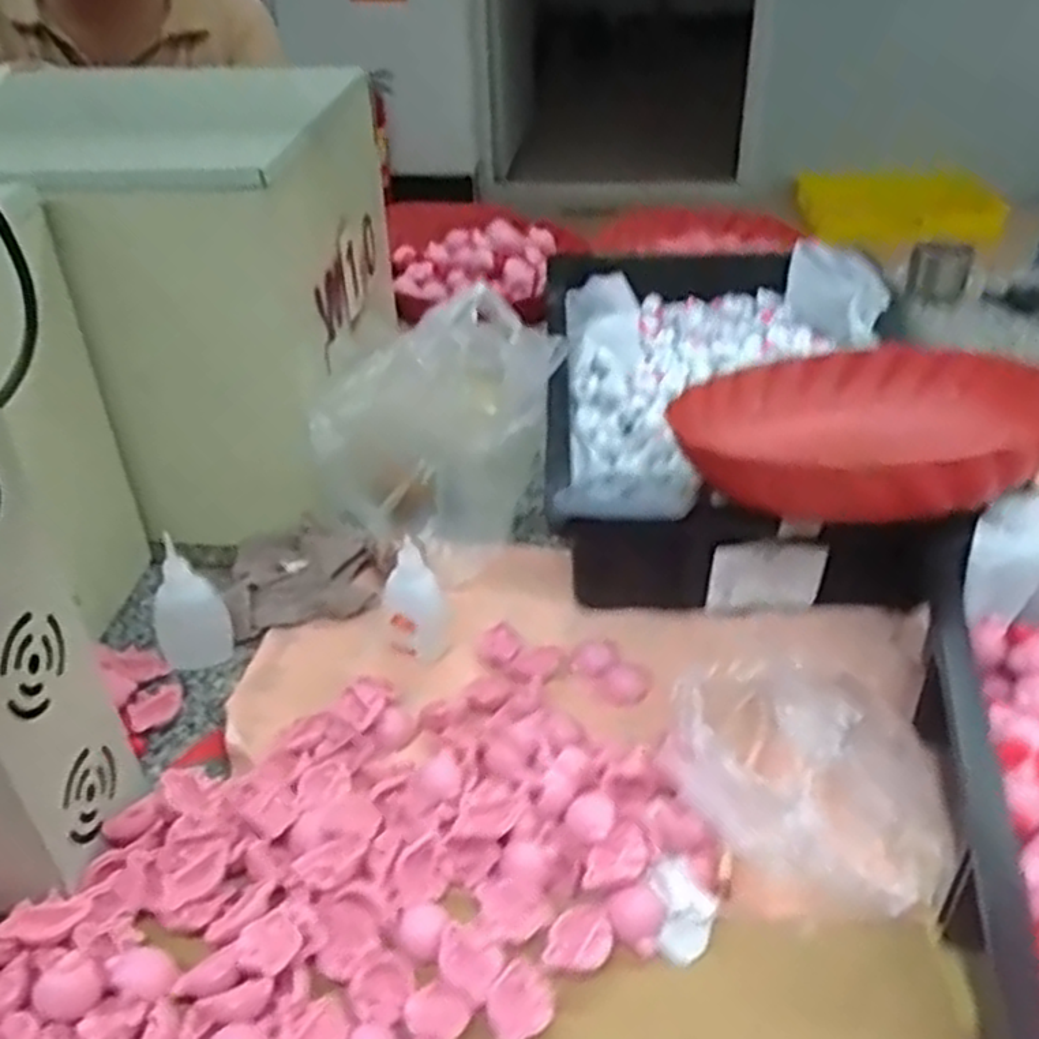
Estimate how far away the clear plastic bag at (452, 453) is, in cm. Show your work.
Edges: (356, 523), (558, 338)
True size ~ 18.6 cm
Apparent size = sqrt((558 - 356)**2 + (523 - 338)**2) = 274 px
Focal length ~ 960 px
Depth = focal length * true size / apparent size = 960 * 18.6 / 274 = 65.2 cm
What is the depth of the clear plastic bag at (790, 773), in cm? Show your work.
Edges: (711, 665), (917, 914)
True size ~ 16.7 cm
Apparent size = sqrt((917 - 711)**2 + (914 - 665)**2) = 323 px
Depth = focal length * true size / apparent size = 960 * 16.7 / 323 = 49.6 cm
